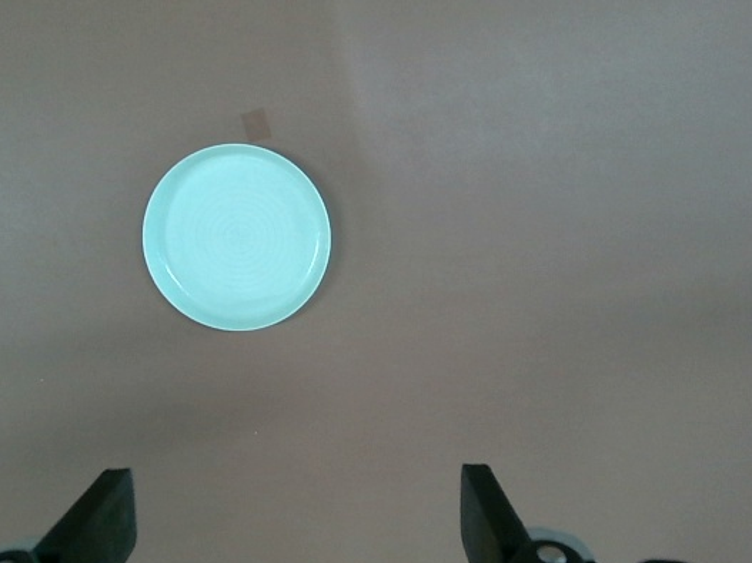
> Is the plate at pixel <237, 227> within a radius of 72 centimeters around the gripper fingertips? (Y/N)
Y.
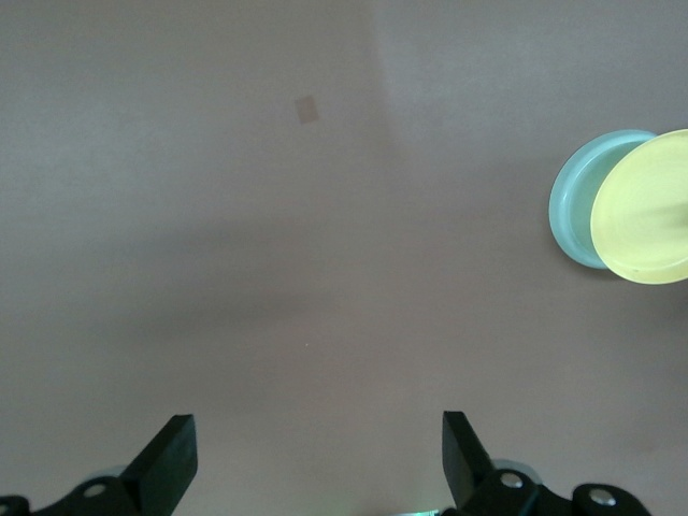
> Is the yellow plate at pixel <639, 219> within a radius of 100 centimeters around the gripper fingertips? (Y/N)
Y.
